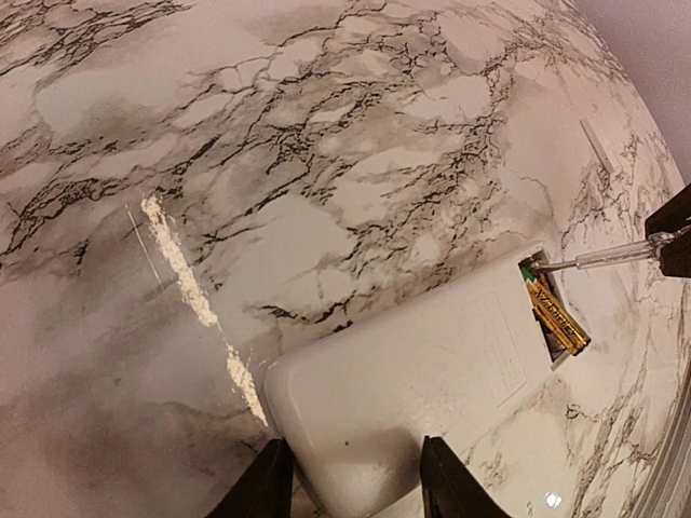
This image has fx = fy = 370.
Input: Which of the surface at (40, 310) and the surface at (305, 121) is at the greater distance from the camera?
Output: Given the surface at (40, 310) and the surface at (305, 121), the farther one from the lens is the surface at (305, 121).
Input: Straight-line distance, the surface at (591, 145) to the surface at (489, 423)?
Output: Measured in 3D, the distance from the surface at (591, 145) to the surface at (489, 423) is 9.2 in.
Input: is the surface at (273, 219) nearer to camera compared to the surface at (591, 145)
Write 1 for yes and 0 for no.
Output: 1
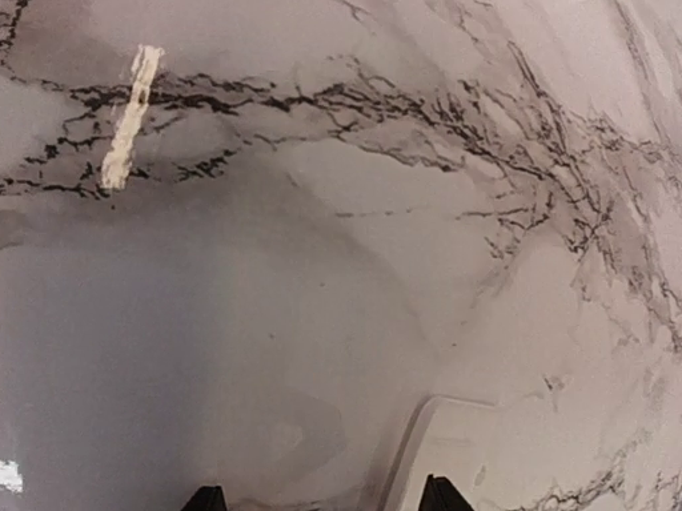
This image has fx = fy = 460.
Input: Which of the surface at (337, 347) and the surface at (25, 265) is at the greater distance from the camera?
Output: Given the surface at (337, 347) and the surface at (25, 265), the farther one from the lens is the surface at (337, 347).
Input: Straight-line distance, the surface at (25, 265) to the surface at (573, 426)?
Output: Measured in 3D, the distance from the surface at (25, 265) to the surface at (573, 426) is 7.3 in.
Input: is the surface at (229, 167) nearer to camera compared to the surface at (457, 362)
Write 1 for yes and 0 for no.
Output: 1
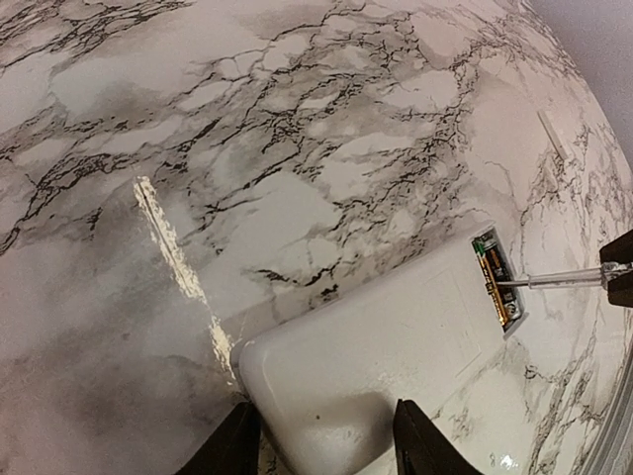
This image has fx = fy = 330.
Input: Which of the surface at (467, 185) and the surface at (542, 223) is at the greater distance from the camera?
Output: Given the surface at (467, 185) and the surface at (542, 223), the farther one from the lens is the surface at (542, 223).
Input: Straight-line distance, the surface at (467, 185) to the surface at (269, 225)?
Output: Measured in 3D, the distance from the surface at (467, 185) to the surface at (269, 225) is 4.3 in.
Input: is the surface at (277, 417) nearer to camera compared to the surface at (399, 25)
Write 1 for yes and 0 for no.
Output: 1
